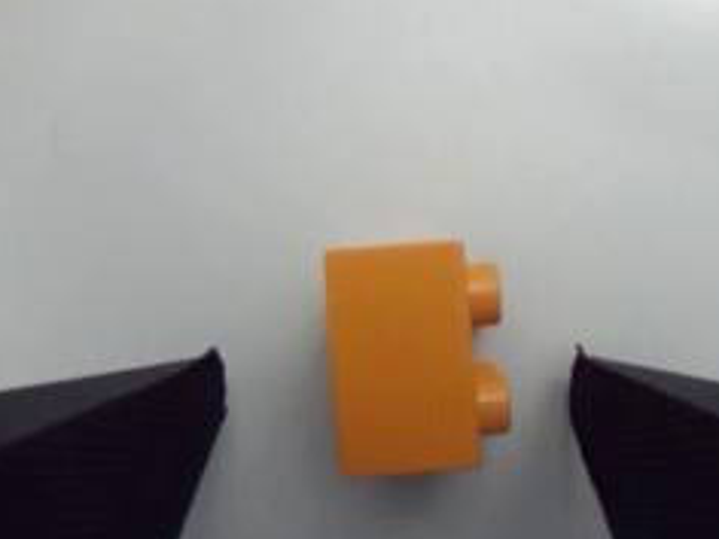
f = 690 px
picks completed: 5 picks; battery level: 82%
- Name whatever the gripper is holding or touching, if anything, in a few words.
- nothing held
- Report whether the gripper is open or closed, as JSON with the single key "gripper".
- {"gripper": "open"}
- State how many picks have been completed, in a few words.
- 5 picks
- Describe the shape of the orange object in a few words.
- rectangular block with two round studs
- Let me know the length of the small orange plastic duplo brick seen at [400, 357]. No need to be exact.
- 32 mm
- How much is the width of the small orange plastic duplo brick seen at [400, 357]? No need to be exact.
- 19 mm
